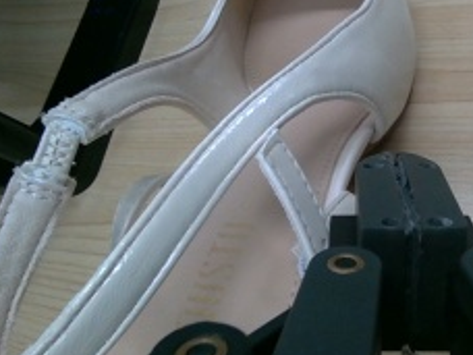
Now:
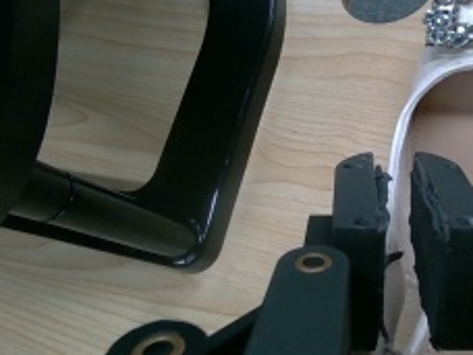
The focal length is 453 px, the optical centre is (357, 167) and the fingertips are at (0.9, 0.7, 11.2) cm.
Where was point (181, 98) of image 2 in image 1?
[64, 56]
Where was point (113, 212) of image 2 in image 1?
out of view
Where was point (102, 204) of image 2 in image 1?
out of view
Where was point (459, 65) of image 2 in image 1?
out of view
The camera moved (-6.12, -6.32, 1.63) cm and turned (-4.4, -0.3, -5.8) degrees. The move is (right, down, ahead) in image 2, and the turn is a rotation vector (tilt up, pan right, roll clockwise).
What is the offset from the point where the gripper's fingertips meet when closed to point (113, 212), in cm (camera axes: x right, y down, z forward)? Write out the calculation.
Match in image 1: out of view, so can't triangulate
Depth by eye ≈ 14.9 cm
Right of the camera = (x − centre x) × depth / focal length = (113 − 357) × 14.9 / 453 = -8.0 cm
Down from the camera = (y − centre y) × depth / focal length = (212 − 167) × 14.9 / 453 = 1.5 cm
From the fingertips = (right, down, depth) − fingertips = (-8.0, 1.5, 14.9) − (0.9, 0.7, 11.2) = (-8.9, 0.8, 3.7) cm
Between the fingers? no
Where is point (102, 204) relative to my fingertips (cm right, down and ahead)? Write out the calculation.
Match in image 1: out of view, so can't triangulate
Depth by eye ≈ 14.5 cm
Right of the camera = (x − centre x) × depth / focal length = (102 − 357) × 14.5 / 453 = -8.2 cm
Down from the camera = (y − centre y) × depth / focal length = (204 − 167) × 14.5 / 453 = 1.2 cm
From the fingertips = (right, down, depth) − fingertips = (-8.2, 1.2, 14.5) − (0.9, 0.7, 11.2) = (-9.1, 0.5, 3.3) cm
Between the fingers? no
